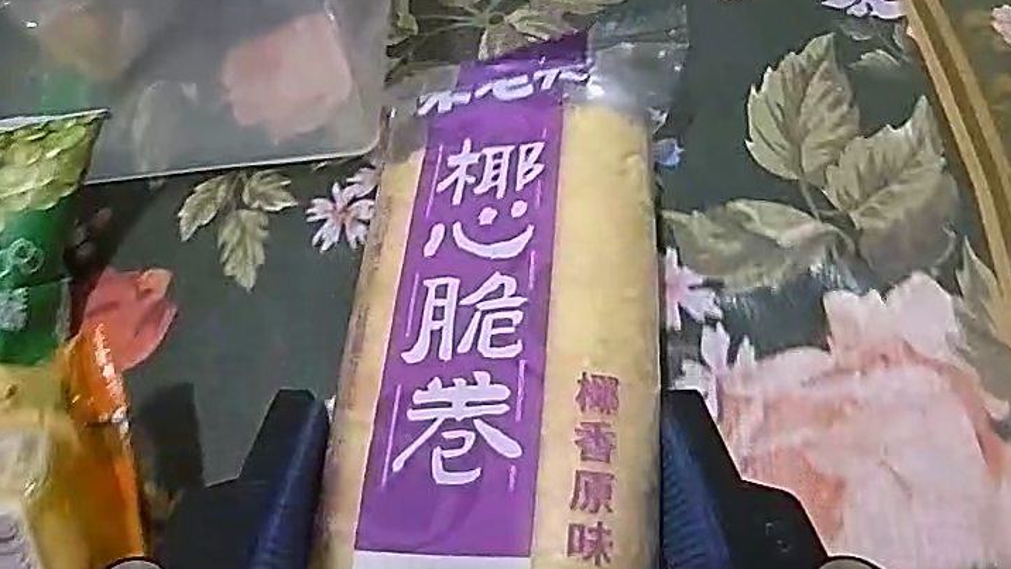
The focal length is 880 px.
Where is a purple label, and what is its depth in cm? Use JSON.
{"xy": [462, 381], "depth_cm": 10.7}
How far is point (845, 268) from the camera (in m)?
0.135
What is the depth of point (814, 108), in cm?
15.5
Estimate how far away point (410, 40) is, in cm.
18.6
